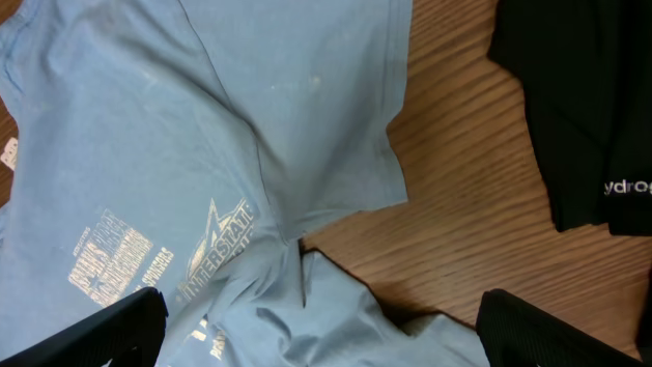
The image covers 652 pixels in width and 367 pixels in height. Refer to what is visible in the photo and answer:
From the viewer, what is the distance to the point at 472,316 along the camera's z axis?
0.281m

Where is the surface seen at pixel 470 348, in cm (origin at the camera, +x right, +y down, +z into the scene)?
(12.4, 14.2, 28.8)

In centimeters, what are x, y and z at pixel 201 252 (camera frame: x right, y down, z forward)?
(-10.7, 5.9, 28.7)

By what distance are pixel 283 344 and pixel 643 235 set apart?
286 mm

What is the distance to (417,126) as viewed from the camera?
242 millimetres

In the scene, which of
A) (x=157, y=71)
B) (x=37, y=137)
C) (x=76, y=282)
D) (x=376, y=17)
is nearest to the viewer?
(x=376, y=17)

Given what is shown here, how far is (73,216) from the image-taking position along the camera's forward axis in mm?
286

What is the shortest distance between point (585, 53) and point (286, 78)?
19.1 cm

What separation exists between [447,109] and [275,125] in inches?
4.89

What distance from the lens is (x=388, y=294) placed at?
0.283 metres

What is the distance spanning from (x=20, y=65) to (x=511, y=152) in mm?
375

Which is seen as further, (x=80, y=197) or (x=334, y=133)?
(x=80, y=197)

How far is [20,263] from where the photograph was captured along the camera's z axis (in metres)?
0.305

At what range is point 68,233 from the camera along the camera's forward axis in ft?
0.957

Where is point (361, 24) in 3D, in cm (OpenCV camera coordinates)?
(2.4, -10.7, 22.6)

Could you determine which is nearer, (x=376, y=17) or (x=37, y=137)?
(x=376, y=17)

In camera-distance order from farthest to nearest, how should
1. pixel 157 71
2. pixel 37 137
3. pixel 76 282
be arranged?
pixel 76 282 → pixel 37 137 → pixel 157 71

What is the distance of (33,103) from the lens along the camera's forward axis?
10.28 inches

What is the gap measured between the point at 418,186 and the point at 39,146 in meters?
0.307

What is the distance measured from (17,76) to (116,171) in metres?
0.102

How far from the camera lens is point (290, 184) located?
26.2 cm

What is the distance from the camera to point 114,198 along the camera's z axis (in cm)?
27.9
